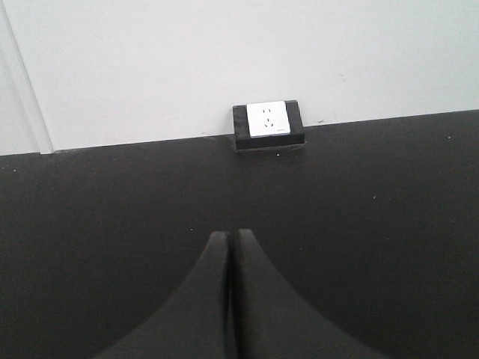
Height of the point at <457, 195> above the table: 0 mm
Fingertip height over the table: 260 mm
